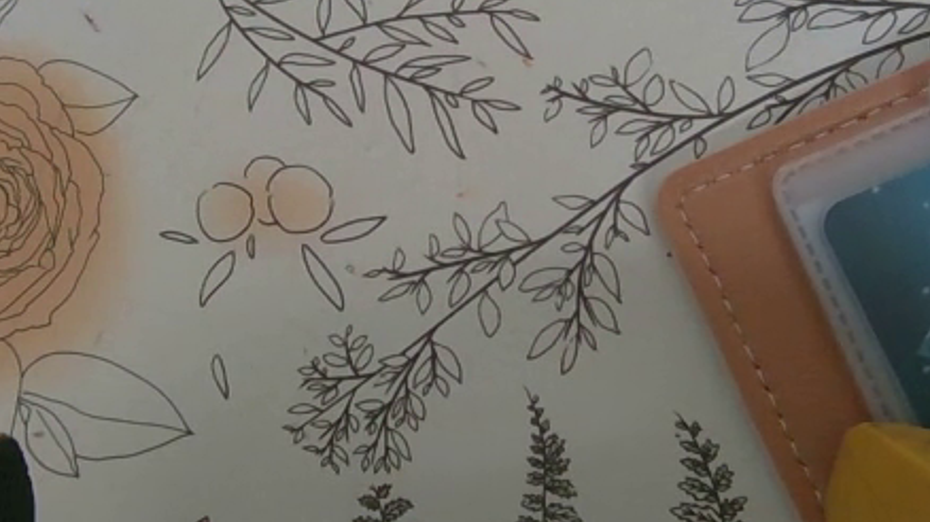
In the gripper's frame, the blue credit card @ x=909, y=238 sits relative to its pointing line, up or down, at 0.9 in up.
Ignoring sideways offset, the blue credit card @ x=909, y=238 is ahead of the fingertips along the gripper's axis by 0.5 in.
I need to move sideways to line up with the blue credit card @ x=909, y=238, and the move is 2.2 in right.
